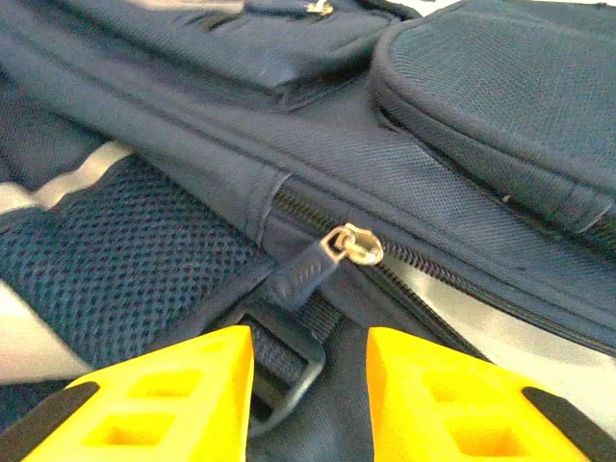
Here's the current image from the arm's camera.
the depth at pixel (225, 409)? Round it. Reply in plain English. In this image, the depth of pixel (225, 409) is roughly 0.07m.
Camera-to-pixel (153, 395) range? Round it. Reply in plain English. As far as I can tell, pixel (153, 395) is 0.07m from the camera.
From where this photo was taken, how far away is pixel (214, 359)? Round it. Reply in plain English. The depth at pixel (214, 359) is 0.07m.
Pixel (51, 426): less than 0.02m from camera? No
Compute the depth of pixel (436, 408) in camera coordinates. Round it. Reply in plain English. From where the picture was taken, pixel (436, 408) is about 0.06m away.
